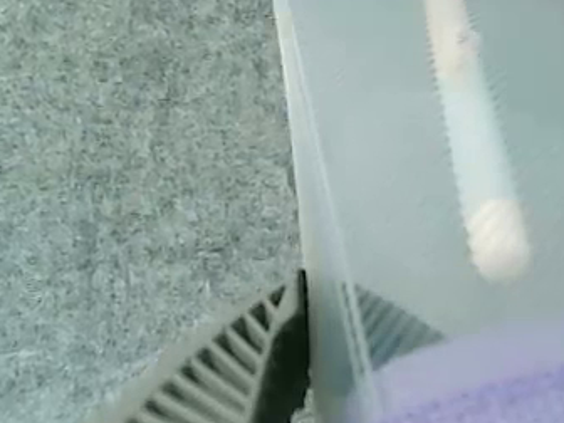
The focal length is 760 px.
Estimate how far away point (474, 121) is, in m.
0.233
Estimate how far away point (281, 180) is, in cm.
25.8
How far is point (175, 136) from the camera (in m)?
0.257
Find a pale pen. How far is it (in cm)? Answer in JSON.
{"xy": [472, 125], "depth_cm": 23.2}
